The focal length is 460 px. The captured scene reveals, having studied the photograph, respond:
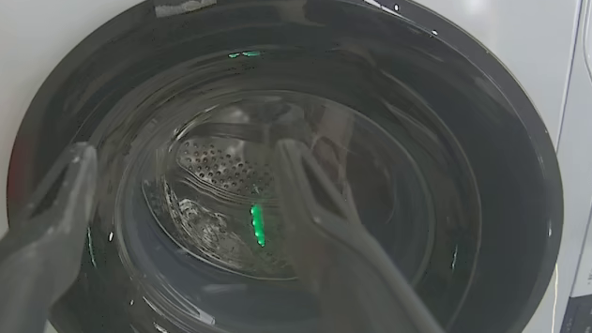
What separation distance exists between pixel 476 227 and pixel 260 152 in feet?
0.67

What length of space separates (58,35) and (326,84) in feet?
0.78

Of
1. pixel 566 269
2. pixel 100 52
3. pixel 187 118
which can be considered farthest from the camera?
pixel 566 269

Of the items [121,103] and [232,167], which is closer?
[121,103]

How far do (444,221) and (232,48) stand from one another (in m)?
0.25

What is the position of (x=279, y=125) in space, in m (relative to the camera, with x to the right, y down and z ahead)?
(-0.017, -0.041, 0.456)

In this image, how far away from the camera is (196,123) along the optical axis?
1.455 ft

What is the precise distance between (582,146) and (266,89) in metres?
0.28

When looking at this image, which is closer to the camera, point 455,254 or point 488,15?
point 488,15

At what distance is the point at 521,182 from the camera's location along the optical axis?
16.53 inches

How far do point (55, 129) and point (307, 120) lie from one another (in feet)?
0.77

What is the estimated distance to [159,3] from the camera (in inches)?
12.94

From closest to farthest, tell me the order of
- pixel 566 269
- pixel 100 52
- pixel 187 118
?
1. pixel 100 52
2. pixel 187 118
3. pixel 566 269

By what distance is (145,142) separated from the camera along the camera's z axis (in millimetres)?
428

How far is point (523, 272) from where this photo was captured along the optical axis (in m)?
0.46

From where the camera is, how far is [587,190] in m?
0.47

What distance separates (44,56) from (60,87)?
4.5 centimetres

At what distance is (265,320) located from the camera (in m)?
0.56

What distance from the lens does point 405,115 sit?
405 millimetres

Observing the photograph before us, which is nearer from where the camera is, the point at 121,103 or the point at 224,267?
the point at 121,103

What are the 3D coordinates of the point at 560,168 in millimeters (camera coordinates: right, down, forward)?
(228, 0, 457)

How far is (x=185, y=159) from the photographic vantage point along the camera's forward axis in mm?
482

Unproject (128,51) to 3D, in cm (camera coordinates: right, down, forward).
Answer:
(-13.3, -9.2, 34.6)
